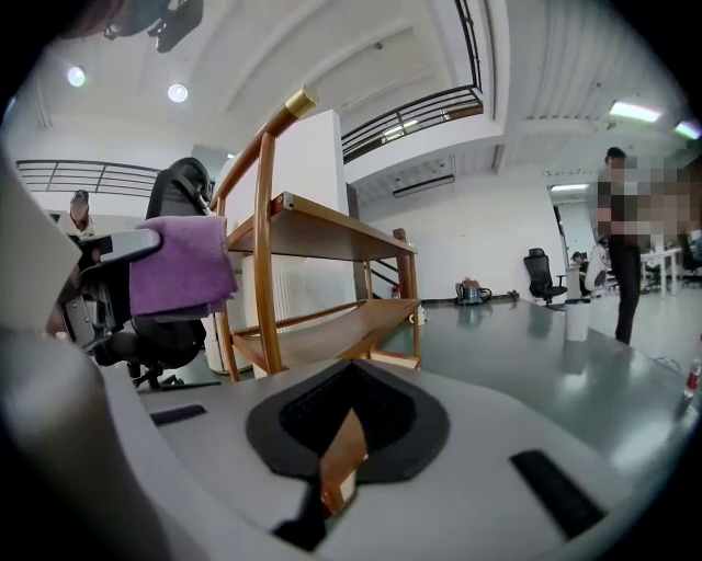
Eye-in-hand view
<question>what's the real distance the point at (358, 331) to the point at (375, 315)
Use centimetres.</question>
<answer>15.6 centimetres</answer>
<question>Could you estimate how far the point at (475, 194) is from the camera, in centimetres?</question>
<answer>238.5 centimetres</answer>
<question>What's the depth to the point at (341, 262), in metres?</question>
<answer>0.933 metres</answer>
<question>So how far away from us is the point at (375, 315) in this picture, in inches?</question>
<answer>19.3 inches</answer>
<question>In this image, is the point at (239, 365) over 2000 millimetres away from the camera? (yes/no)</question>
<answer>No</answer>
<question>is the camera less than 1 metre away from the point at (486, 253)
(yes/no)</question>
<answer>No</answer>
